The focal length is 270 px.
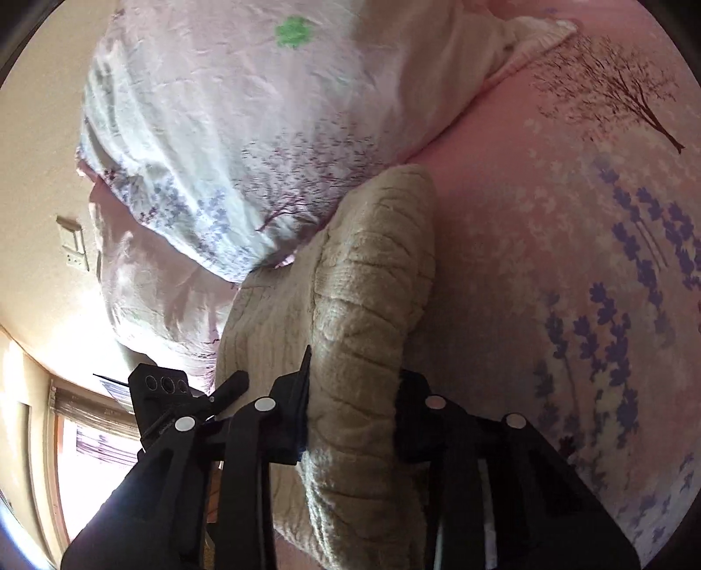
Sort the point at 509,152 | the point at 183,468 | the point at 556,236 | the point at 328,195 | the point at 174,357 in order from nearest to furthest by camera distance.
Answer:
the point at 183,468, the point at 556,236, the point at 509,152, the point at 328,195, the point at 174,357

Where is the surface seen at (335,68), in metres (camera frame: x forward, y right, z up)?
(0.120, -0.008, 0.127)

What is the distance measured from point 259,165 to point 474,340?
0.18 meters

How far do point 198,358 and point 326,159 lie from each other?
0.47m

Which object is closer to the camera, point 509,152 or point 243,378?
point 509,152

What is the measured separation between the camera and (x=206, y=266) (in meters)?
0.31

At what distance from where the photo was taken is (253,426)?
0.221ft

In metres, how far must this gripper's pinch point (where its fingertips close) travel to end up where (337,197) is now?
0.14

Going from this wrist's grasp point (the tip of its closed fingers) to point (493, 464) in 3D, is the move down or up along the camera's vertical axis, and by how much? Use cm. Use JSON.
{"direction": "down", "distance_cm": 1.9}

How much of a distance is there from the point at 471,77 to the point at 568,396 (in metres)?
0.19

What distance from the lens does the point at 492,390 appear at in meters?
0.10

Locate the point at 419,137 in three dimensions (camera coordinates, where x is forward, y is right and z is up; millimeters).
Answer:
(164, 49, 103)

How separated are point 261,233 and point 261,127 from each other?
0.11 meters

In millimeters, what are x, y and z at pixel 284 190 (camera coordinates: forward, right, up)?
(206, -53, 77)

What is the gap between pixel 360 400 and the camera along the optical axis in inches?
3.05

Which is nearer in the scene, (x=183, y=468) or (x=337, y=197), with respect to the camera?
(x=183, y=468)

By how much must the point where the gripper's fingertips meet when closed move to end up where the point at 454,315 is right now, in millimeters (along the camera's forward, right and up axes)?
(0, 52, 21)

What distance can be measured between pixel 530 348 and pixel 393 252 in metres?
0.07

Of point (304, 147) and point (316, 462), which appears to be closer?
point (316, 462)

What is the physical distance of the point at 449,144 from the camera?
0.16m

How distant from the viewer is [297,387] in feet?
0.29

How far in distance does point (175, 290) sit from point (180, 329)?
8.5 cm

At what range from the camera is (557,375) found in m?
0.08

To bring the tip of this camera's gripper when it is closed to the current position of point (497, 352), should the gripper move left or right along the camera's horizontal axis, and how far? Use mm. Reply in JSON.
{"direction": "right", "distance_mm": 64}

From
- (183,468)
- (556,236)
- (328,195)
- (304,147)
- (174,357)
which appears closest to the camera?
(183,468)

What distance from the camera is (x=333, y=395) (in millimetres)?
79

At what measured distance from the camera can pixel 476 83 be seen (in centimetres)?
13.3
